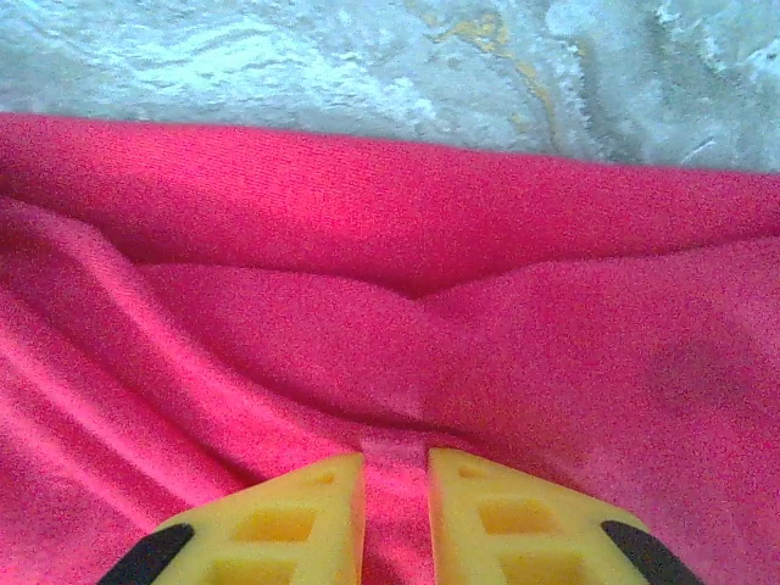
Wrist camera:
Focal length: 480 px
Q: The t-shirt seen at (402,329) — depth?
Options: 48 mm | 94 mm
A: 94 mm
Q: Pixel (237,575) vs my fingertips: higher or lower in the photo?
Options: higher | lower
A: lower
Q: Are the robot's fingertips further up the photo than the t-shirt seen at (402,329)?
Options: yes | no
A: no
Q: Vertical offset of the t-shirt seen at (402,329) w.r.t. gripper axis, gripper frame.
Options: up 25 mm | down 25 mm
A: up 25 mm
